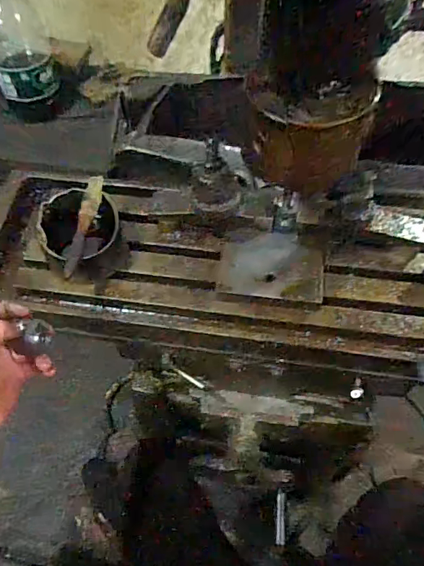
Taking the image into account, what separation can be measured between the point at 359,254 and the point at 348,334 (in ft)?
0.333

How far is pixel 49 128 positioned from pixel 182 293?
1160mm

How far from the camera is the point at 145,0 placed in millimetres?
1665

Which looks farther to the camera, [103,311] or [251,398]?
[251,398]

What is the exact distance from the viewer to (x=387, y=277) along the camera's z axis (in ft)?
1.862

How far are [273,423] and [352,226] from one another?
0.299m

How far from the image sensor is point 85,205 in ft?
1.882

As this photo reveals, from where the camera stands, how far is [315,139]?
564mm

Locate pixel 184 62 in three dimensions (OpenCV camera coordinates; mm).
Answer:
(-113, -778, 1809)

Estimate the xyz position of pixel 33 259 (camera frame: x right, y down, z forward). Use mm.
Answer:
(-246, -25, 600)

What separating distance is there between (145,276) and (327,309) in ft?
0.762

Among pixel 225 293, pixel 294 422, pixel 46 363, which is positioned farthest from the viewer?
pixel 294 422

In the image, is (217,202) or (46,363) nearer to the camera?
(46,363)

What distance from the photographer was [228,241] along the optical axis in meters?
0.591

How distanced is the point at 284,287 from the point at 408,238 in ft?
0.556

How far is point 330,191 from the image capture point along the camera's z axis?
571 millimetres

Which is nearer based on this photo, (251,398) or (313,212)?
(313,212)

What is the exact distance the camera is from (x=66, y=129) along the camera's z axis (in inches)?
59.46

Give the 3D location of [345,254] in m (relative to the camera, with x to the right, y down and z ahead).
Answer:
(0.166, -0.028, 0.576)

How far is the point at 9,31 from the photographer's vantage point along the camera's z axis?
1350 millimetres

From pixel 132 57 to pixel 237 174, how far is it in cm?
131.8

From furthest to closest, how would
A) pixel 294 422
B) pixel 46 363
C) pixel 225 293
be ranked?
pixel 294 422, pixel 225 293, pixel 46 363

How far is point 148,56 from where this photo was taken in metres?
1.699
